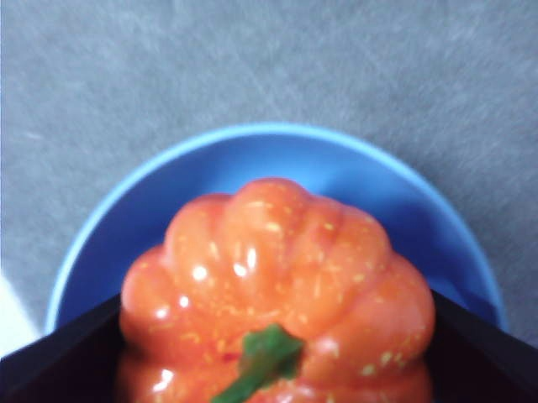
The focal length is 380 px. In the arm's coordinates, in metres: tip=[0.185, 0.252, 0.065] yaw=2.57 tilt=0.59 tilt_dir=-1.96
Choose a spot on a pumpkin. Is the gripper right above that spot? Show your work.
Pumpkin: at (277, 286)
Where the gripper would land: (278, 291)
Gap right in the picture ≈ 0.006 m
Gap up in the picture ≈ 0.002 m
Picture right, in the arm's axes = (cos(yaw), sin(yaw)) = (cos(2.57), sin(2.57)) = (-0.841, 0.541)
Picture up, in the arm's axes = (-sin(yaw), cos(yaw)) = (-0.541, -0.841)
Move = gap right · picture right + gap up · picture up = 0.006 · (-0.841, 0.541) + 0.002 · (-0.541, -0.841) = (-0.006, 0.002) m
Target = tip + move = (0.185, 0.252) + (-0.006, 0.002) = (0.179, 0.254) m
Distance to move = √((-0.006)² + 0.002²) = 0.006 m
Lined up (within 0.02 m)? 0.006 < 0.02, so yes
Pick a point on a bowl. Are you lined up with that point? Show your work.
Bowl: at (127, 217)
Where the gripper would land: (278, 291)
Gap right in the picture ≈ -0.051 m
Gap up in the picture ≈ 0.023 m
Picture right, in the arm's axes = (cos(yaw), sin(yaw)) = (cos(2.57), sin(2.57)) = (-0.841, 0.541)
Picture up, in the arm's axes = (-sin(yaw), cos(yaw)) = (-0.541, -0.841)
Move = gap right · picture right + gap up · picture up = -0.051 · (-0.841, 0.541) + 0.023 · (-0.541, -0.841) = (0.030, -0.047) m
Target = tip + move = (0.185, 0.252) + (0.030, -0.047) = (0.215, 0.205) m
Distance to move = √(0.030² + (-0.047)²) = 0.056 m
Lined up (within 0.02 m)? 0.056 ≥ 0.02, so no
